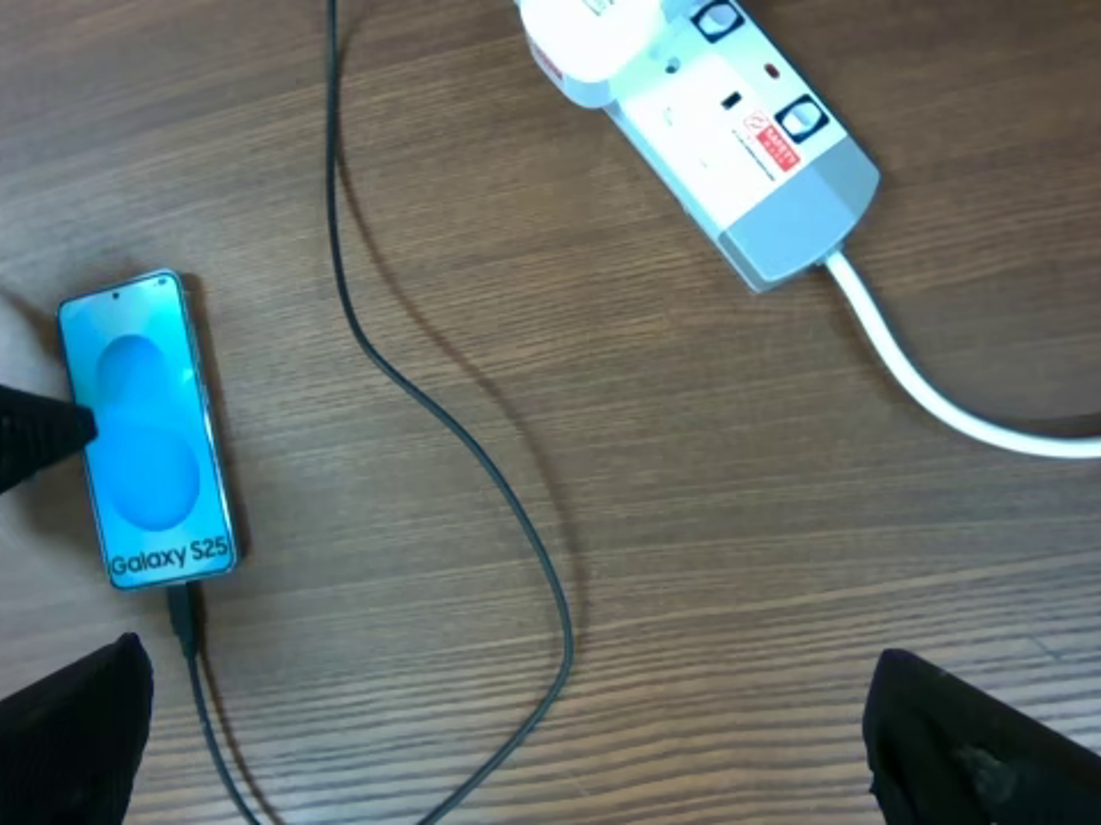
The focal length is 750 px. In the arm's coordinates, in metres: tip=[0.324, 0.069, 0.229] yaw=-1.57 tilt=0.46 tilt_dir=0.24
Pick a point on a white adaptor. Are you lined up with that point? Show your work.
White adaptor: pixel (583, 35)
Going straight down, the gripper lands at: (574, 496)
Error right in the picture ≈ 0.004 m
Error up in the picture ≈ 0.180 m
Picture right, in the arm's axes = (cos(yaw), sin(yaw)) = (cos(-1.57), sin(-1.57)) = (0.001, -1.000)
Picture up, in the arm's axes = (-sin(yaw), cos(yaw)) = (1.000, 0.001)
Move = error right × picture right + error up × picture up = 0.004 × (0.001, -1.000) + 0.180 × (1.000, 0.001) = (0.180, -0.004) m
Goal = tip + move = (0.324, 0.069) + (0.180, -0.004) = (0.504, 0.065) m
Distance to move = √(0.180² + (-0.004)²) = 0.180 m
Lined up (within 0.02 m)? 0.180 ≥ 0.02, so no
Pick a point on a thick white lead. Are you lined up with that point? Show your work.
Thick white lead: pixel (989, 429)
Going straight down, the gripper lands at: (574, 496)
Error right in the picture ≈ 0.166 m
Error up in the picture ≈ 0.031 m
Picture right, in the arm's axes = (cos(yaw), sin(yaw)) = (cos(-1.57), sin(-1.57)) = (0.001, -1.000)
Picture up, in the arm's axes = (-sin(yaw), cos(yaw)) = (1.000, 0.001)
Move = error right × picture right + error up × picture up = 0.166 × (0.001, -1.000) + 0.031 × (1.000, 0.001) = (0.031, -0.166) m
Goal = tip + move = (0.324, 0.069) + (0.031, -0.166) = (0.355, -0.097) m
Distance to move = √(0.031² + (-0.166)²) = 0.169 m
Lined up (within 0.02 m)? 0.169 ≥ 0.02, so no
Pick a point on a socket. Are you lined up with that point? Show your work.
Socket: pixel (723, 104)
Going straight down, the gripper lands at: (574, 496)
Error right in the picture ≈ 0.060 m
Error up in the picture ≈ 0.163 m
Picture right, in the arm's axes = (cos(yaw), sin(yaw)) = (cos(-1.57), sin(-1.57)) = (0.001, -1.000)
Picture up, in the arm's axes = (-sin(yaw), cos(yaw)) = (1.000, 0.001)
Move = error right × picture right + error up × picture up = 0.060 × (0.001, -1.000) + 0.163 × (1.000, 0.001) = (0.163, -0.060) m
Goal = tip + move = (0.324, 0.069) + (0.163, -0.060) = (0.487, 0.009) m
Distance to move = √(0.163² + (-0.060)²) = 0.174 m
Lined up (within 0.02 m)? 0.174 ≥ 0.02, so no
